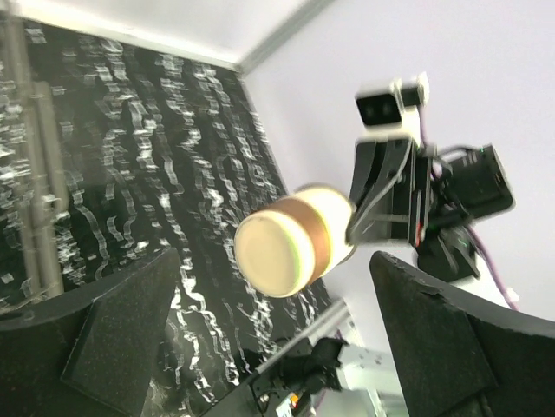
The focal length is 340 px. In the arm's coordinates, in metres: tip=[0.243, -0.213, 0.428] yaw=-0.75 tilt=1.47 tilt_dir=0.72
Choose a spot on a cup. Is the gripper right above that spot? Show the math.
Cup: at (290, 242)
Spot straight below the gripper: (16, 355)
Error right in the image ~ 0.054 m
Error up in the image ~ 0.040 m
Image right, in the arm's axes = (cos(yaw), sin(yaw)) = (cos(-0.75), sin(-0.75)) = (0.732, -0.682)
Image up, in the arm's axes = (-sin(yaw), cos(yaw)) = (0.682, 0.732)
Move = error right * image right + error up * image up = 0.054 * (0.732, -0.682) + 0.040 * (0.682, 0.732) = (0.067, -0.008) m
Goal = tip + move = (0.243, -0.213) + (0.067, -0.008) = (0.310, -0.221) m
Length of the move = sqrt(0.067**2 + (-0.008)**2) = 0.067 m
Lined up (within 0.02 m)? 0.067 >= 0.02, so no
